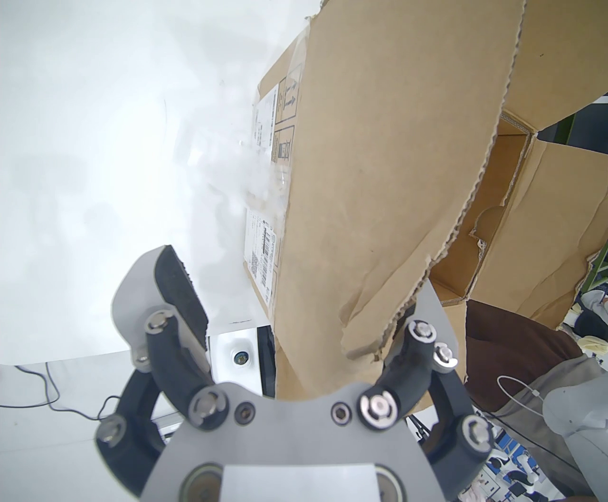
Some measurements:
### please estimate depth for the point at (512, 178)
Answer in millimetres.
272 millimeters

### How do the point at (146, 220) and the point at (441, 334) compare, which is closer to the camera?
The point at (441, 334)

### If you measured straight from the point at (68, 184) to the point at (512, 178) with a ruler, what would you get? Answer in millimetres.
532 millimeters

